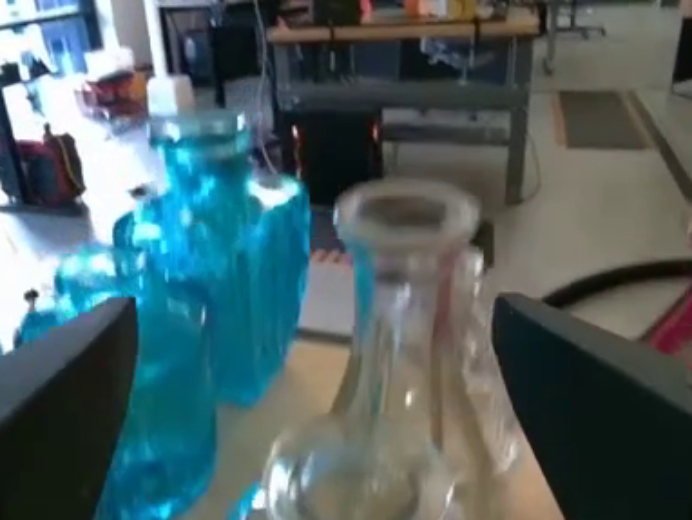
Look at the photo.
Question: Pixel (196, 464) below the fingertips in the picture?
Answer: Yes.

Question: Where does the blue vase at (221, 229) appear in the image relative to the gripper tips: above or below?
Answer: Above.

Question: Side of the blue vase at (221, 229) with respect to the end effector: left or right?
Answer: Left.

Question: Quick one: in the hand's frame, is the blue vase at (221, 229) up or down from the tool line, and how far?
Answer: Down 2.9 cm.

